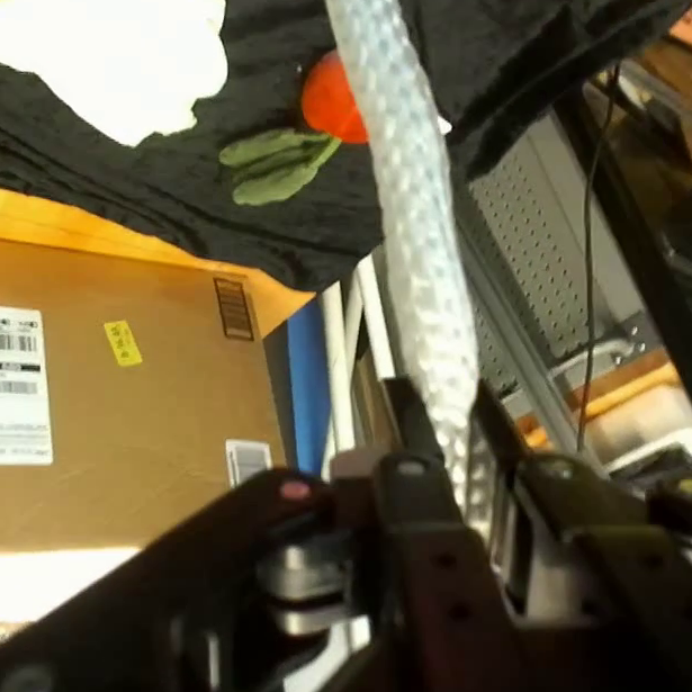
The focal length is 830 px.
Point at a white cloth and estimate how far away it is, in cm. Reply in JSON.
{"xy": [97, 17], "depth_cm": 56.5}
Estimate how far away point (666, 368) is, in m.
1.293
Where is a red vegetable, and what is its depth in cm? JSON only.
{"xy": [326, 99], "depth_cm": 66.0}
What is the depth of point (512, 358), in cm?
135.4
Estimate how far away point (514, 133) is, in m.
0.772
